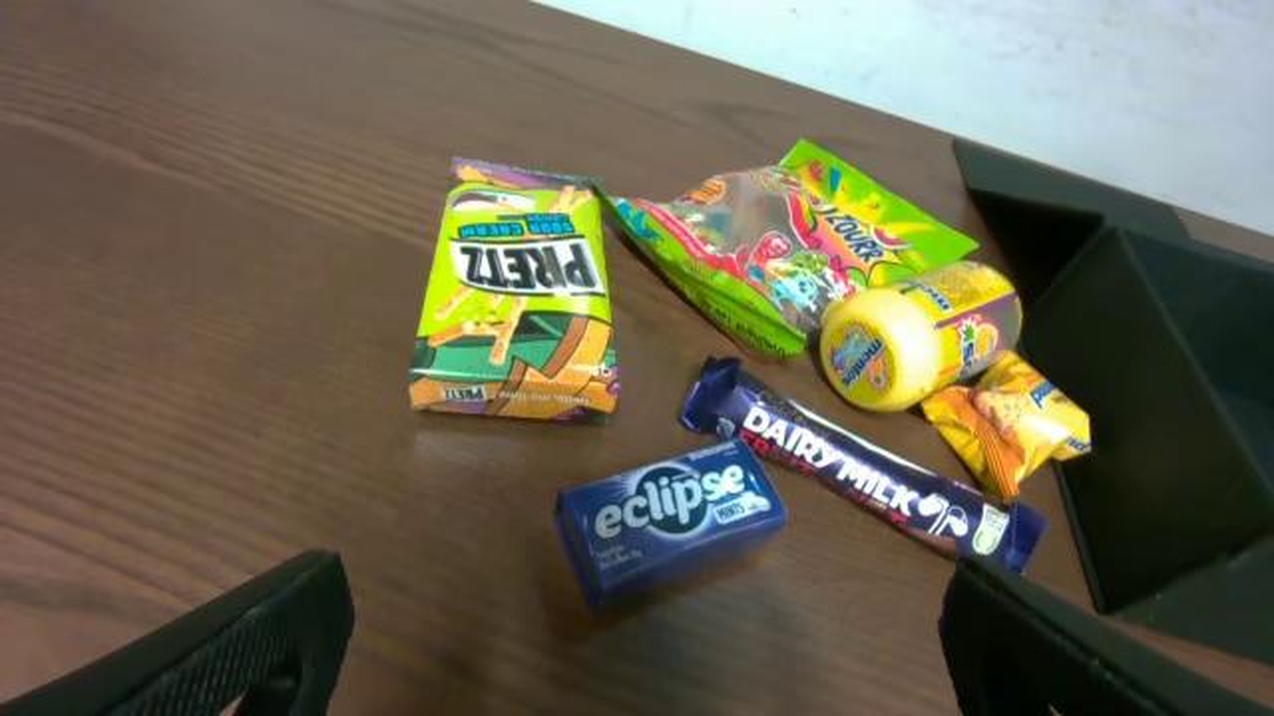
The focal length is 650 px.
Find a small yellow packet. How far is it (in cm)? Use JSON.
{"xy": [1010, 424], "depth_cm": 27.6}
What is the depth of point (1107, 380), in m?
0.298
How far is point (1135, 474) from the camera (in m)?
0.265
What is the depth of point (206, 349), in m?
0.256
